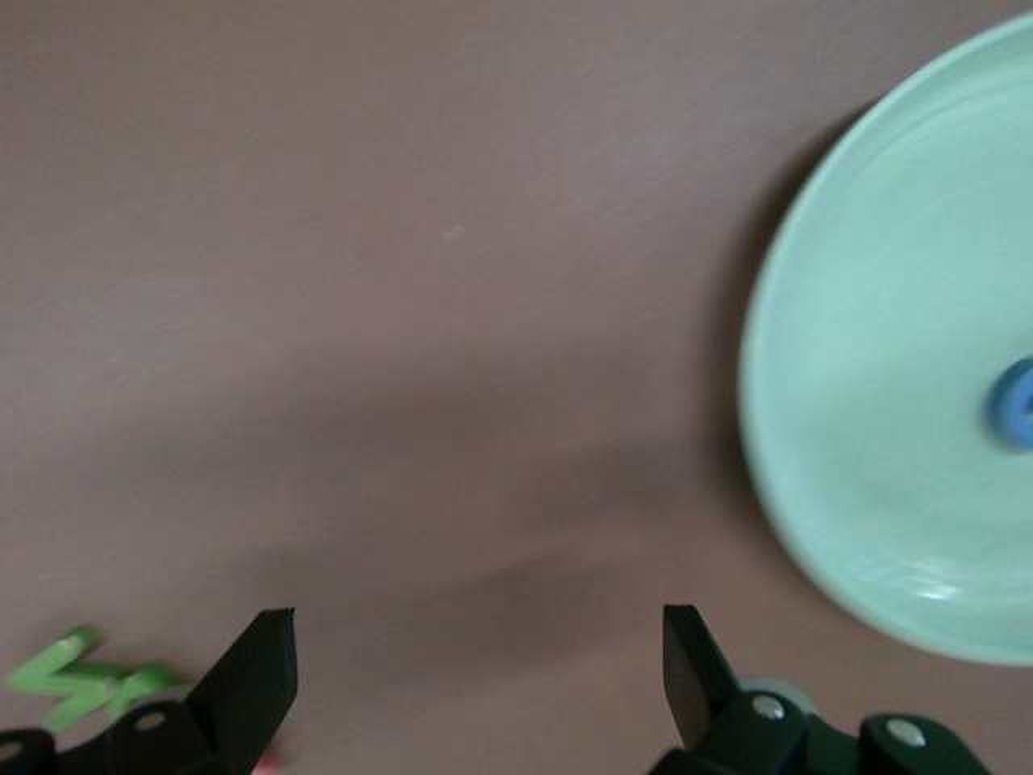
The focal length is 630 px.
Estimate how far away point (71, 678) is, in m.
0.236
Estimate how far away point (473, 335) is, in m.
0.215
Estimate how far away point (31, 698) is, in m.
0.247
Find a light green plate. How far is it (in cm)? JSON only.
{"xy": [891, 310], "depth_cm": 20.5}
